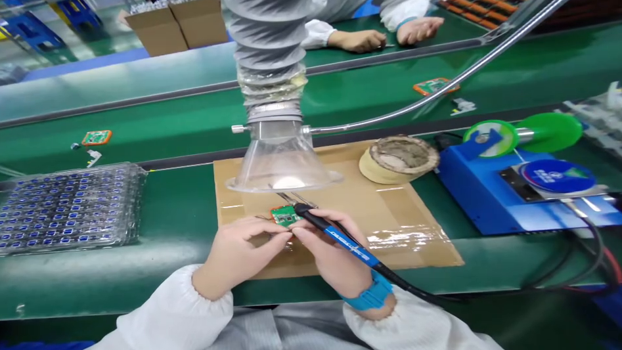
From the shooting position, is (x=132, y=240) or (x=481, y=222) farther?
(x=481, y=222)

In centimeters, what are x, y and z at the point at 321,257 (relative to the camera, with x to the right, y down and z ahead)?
(0.9, 13.2, 27.2)

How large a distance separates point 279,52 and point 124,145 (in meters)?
0.543

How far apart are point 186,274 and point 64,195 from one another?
1.241 feet

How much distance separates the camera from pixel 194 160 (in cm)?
42.3

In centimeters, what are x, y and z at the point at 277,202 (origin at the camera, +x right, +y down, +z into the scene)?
(-6.4, 6.8, 40.0)

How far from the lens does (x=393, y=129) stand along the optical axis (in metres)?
1.244

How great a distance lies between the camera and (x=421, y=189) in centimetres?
49.6

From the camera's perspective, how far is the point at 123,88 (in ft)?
1.977

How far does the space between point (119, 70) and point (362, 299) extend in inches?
44.04

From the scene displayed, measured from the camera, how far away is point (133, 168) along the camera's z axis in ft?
1.226

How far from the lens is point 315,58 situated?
0.746m

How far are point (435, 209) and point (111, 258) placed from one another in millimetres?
628

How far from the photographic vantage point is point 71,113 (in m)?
0.447

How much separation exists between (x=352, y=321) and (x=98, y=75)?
119.0 cm

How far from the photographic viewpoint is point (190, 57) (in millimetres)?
682

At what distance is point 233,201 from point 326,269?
21.5cm

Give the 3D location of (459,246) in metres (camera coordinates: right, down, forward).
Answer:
(0.223, 0.152, 0.440)

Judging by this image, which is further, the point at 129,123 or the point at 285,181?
the point at 129,123

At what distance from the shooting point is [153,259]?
1.039 feet
